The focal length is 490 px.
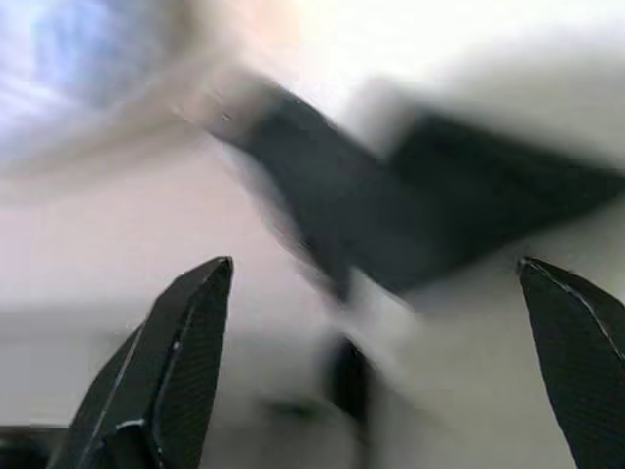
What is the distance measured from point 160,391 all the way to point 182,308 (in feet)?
0.056

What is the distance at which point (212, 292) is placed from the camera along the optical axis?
0.097 m

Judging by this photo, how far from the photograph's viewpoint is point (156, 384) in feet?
0.238

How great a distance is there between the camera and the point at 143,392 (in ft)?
0.234

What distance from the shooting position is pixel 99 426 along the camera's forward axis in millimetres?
69

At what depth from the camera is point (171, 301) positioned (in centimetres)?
9.0

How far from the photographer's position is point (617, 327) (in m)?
0.078

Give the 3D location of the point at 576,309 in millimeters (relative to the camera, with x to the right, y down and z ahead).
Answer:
(48, 14, 86)

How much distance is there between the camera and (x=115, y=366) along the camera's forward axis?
77 millimetres

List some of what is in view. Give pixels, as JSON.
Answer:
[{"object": "blanket", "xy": [434, 205]}]

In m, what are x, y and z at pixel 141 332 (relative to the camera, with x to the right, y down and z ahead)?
(-0.028, 0.016, 0.083)

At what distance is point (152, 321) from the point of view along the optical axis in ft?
0.278

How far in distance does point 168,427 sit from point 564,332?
0.072 meters
